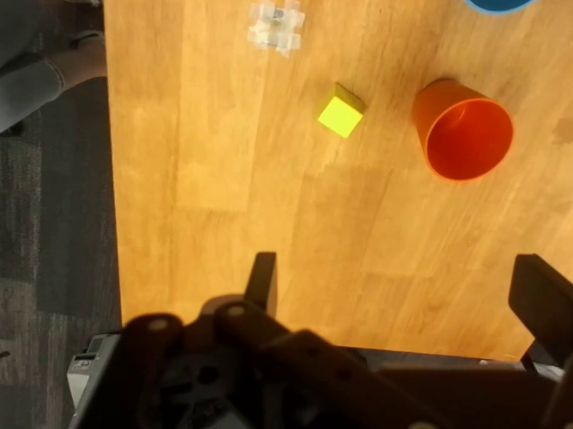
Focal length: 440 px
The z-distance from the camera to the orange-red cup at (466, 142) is 41.3 cm.
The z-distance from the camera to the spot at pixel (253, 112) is 43.7 cm.
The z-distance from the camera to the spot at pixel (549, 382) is 8.8 cm.
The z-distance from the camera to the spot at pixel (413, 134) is 44.9 cm.
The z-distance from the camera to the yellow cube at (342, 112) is 40.7 cm.
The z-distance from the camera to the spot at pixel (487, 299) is 58.7 cm.
